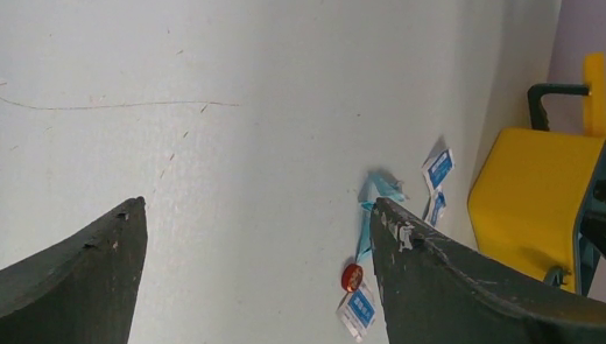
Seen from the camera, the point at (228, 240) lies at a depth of 336 mm.
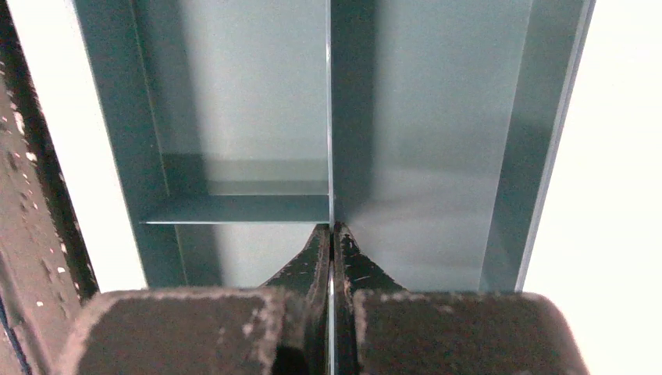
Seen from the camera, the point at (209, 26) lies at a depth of 134 mm.
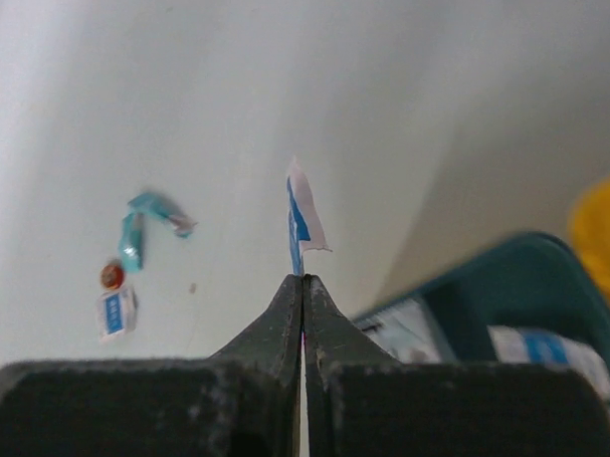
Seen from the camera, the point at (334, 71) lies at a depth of 404 mm.
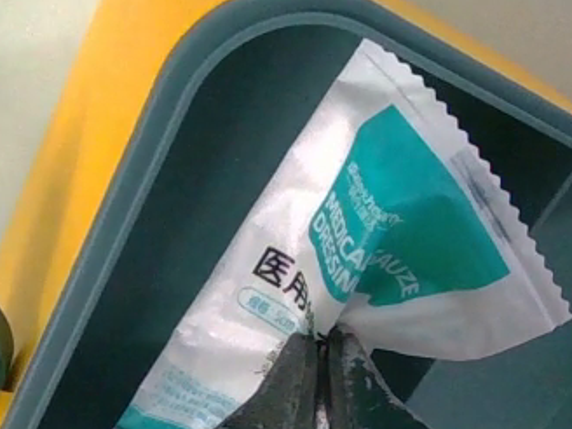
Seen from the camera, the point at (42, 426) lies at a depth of 149 mm.
